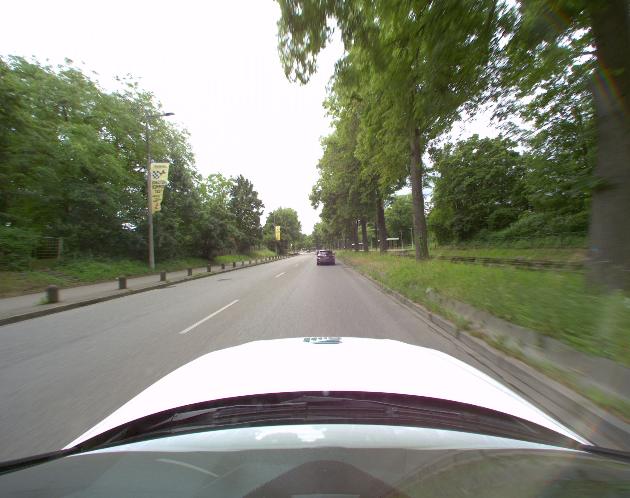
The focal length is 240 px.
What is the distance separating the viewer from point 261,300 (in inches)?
276

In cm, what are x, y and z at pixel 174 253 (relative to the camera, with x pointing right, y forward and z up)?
(-1298, 2113, -56)

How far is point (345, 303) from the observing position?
6565 millimetres

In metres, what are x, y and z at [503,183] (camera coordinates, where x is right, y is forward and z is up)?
(20.98, 26.94, 7.20)

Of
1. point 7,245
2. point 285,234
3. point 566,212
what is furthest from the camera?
point 285,234

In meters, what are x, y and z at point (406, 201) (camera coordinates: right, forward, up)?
(21.45, 58.13, 11.23)

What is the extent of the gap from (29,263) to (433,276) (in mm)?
17067

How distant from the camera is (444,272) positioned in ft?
21.2

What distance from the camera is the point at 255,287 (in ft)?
32.0

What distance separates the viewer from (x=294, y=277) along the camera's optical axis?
12954 millimetres

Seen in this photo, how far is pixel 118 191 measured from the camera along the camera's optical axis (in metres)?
15.4

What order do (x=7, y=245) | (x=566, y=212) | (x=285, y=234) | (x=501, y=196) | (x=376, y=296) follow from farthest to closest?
1. (x=285, y=234)
2. (x=501, y=196)
3. (x=566, y=212)
4. (x=7, y=245)
5. (x=376, y=296)

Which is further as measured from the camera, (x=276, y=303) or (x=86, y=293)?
(x=86, y=293)

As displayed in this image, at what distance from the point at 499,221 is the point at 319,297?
27083 mm

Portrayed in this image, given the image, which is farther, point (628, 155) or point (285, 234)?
point (285, 234)

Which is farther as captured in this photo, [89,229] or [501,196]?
[501,196]

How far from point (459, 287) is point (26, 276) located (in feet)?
53.7

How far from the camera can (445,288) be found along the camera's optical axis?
5.60 meters

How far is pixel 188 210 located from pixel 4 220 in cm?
979

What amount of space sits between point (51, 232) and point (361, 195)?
18.9 metres

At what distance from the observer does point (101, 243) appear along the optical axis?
14446 millimetres

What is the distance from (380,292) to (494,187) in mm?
27493

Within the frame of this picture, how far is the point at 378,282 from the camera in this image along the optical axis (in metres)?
9.62
